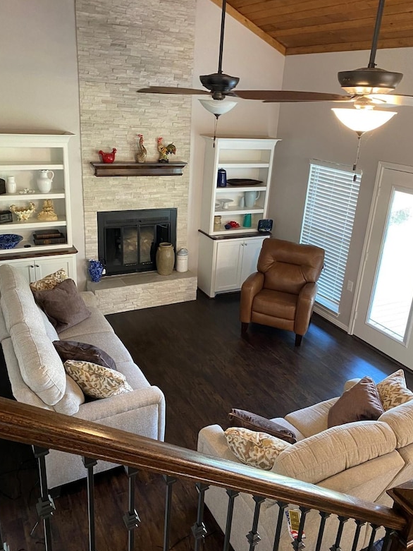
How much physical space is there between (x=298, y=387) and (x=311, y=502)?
3.24m

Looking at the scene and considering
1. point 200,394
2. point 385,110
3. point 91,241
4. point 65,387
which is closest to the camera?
point 385,110

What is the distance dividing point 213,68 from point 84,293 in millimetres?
3379

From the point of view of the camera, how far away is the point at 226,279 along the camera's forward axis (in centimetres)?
652

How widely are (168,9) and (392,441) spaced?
205 inches

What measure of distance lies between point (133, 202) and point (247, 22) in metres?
2.79

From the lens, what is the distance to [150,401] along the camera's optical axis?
320 cm

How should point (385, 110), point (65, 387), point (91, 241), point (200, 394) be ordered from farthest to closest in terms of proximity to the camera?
1. point (91, 241)
2. point (200, 394)
3. point (65, 387)
4. point (385, 110)

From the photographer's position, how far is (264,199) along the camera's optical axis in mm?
6649

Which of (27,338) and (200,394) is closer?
(27,338)

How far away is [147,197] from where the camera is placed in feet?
19.7

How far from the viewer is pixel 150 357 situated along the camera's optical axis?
4883mm

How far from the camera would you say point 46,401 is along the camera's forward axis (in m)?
2.80

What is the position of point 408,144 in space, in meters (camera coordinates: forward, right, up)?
(4.65, 2.10, 1.35)

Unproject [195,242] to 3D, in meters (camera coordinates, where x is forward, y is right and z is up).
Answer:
(6.64, -0.16, 0.49)

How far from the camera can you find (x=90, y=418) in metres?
2.96

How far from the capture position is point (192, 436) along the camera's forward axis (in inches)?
147

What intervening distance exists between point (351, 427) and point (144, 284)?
387cm

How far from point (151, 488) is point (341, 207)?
4023mm

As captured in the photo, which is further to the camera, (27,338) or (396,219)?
(396,219)

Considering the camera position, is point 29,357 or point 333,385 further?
point 333,385

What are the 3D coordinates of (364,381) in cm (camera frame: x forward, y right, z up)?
(323, 114, -76)

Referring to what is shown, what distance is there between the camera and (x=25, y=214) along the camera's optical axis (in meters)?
5.20
